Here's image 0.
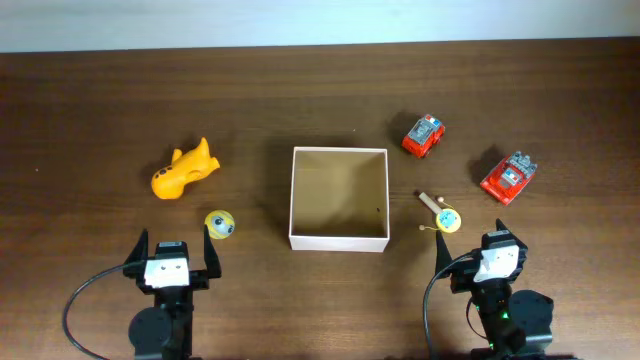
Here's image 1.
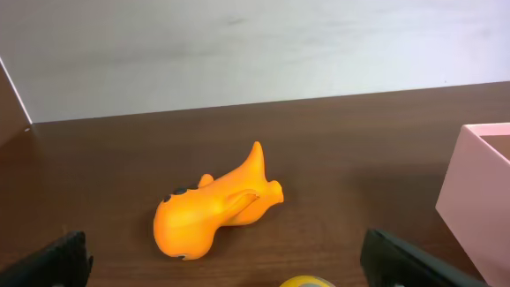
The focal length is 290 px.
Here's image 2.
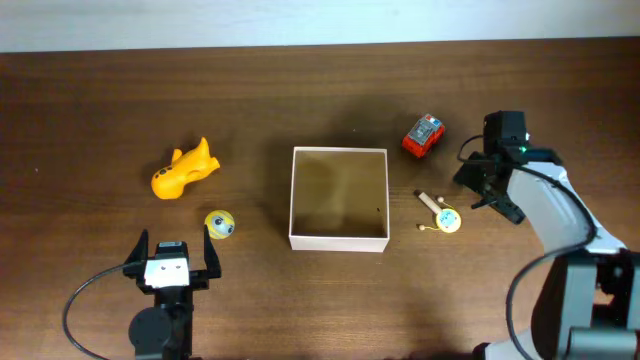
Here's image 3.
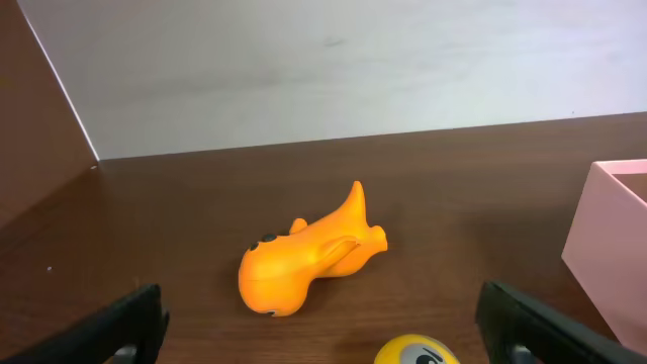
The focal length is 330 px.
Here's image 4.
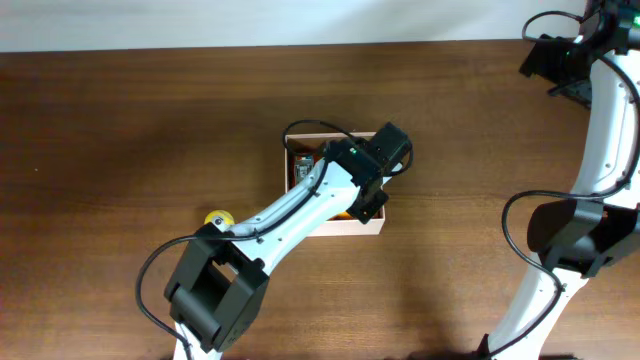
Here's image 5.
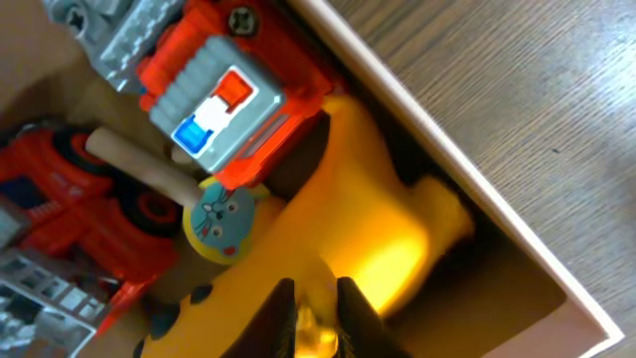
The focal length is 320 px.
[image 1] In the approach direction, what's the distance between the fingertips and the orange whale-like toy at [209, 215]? 146mm.
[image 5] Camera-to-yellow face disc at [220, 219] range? 172mm.
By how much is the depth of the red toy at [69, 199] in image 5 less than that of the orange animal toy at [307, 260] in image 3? 138mm.
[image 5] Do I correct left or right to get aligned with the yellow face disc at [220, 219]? Left.
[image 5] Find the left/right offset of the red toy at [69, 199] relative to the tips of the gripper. 108mm left.
